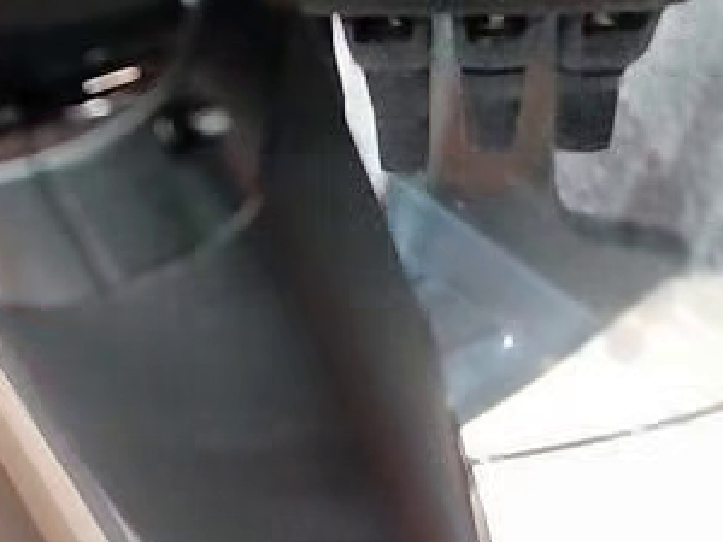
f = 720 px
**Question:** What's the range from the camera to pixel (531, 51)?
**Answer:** Roughly 134 millimetres from the viewpoint.

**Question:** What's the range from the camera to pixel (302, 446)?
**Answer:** Roughly 68 millimetres from the viewpoint.

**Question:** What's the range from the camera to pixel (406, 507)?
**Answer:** Roughly 78 millimetres from the viewpoint.

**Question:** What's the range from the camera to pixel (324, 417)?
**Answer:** Roughly 67 millimetres from the viewpoint.

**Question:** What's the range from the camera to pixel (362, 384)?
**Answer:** Roughly 68 millimetres from the viewpoint.

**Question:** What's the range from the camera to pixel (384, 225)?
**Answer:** Roughly 73 millimetres from the viewpoint.

